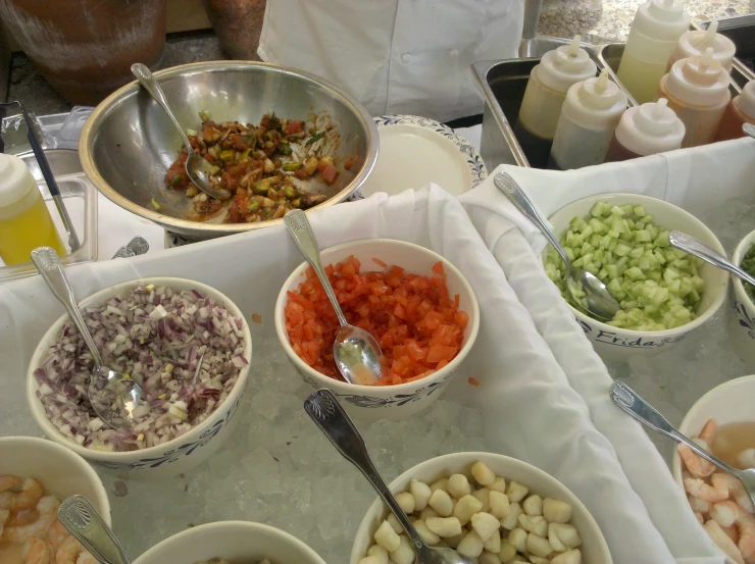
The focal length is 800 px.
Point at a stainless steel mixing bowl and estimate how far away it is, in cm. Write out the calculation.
Location: (225, 96)
Opposite edges: (81, 155), (366, 112)
Apparent span = sqrt((366 - 81)^2 + (155 - 112)^2) = 288 px
Physical span ≈ 38.5 cm
Depth = focal length * physical span / apparent span = 800 * 38.5 / 288 = 106.9 cm
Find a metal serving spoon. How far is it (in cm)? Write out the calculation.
Location: (101, 375)
Opposite edges: (40, 247), (130, 424)
Apparent span = sqrt((130 - 40)^2 + (424 - 247)^2) = 199 px
Physical span ≈ 17.6 cm
Depth = focal length * physical span / apparent span = 800 * 17.6 / 199 = 70.8 cm
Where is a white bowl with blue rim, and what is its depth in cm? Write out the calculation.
Location: (171, 449)
Opposite edges: (27, 383), (237, 416)
Apparent span = sqrt((237 - 27)^2 + (416 - 383)^2) = 213 px
Physical span ≈ 18.0 cm
Depth = focal length * physical span / apparent span = 800 * 18.0 / 213 = 67.6 cm
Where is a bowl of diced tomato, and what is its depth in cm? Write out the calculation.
Location: (386, 310)
Opposite edges: (275, 310), (475, 335)
Apparent span = sqrt((475 - 275)^2 + (335 - 310)^2) = 202 px
Physical span ≈ 19.5 cm
Depth = focal length * physical span / apparent span = 800 * 19.5 / 202 = 77.2 cm
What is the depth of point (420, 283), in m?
0.788
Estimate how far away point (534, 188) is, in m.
0.829
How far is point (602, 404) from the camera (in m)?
0.685
